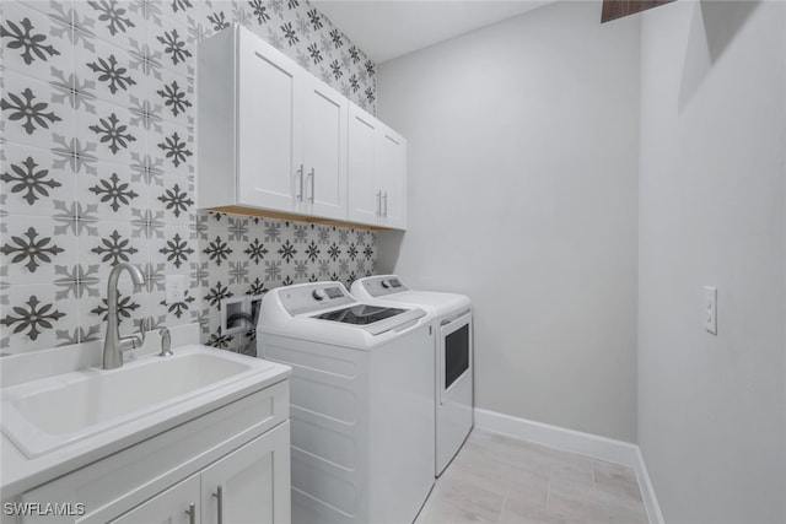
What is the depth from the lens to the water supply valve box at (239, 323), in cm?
162.0
